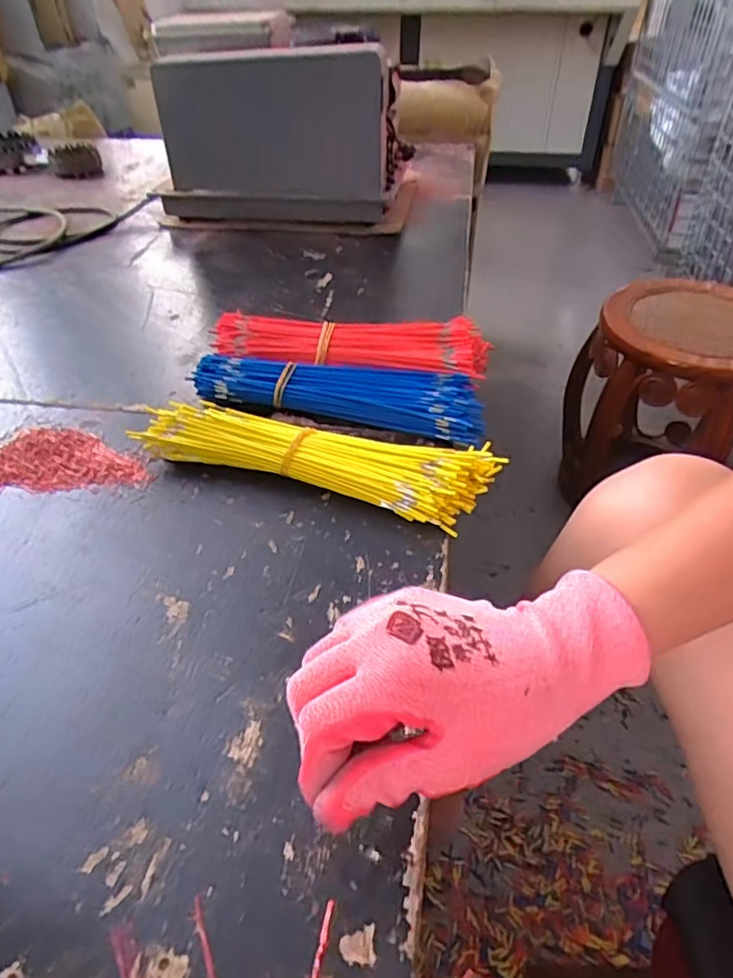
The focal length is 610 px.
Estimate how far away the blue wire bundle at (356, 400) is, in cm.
52.4
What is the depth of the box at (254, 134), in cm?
79.9
